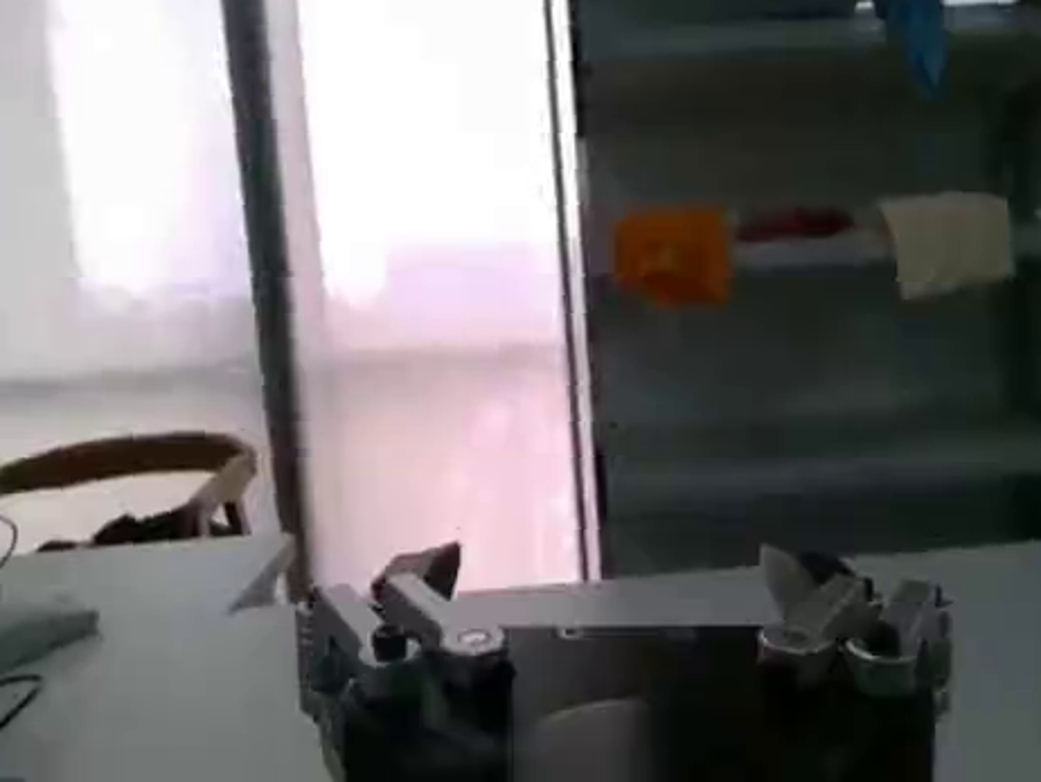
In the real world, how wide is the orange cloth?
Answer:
17.6 centimeters
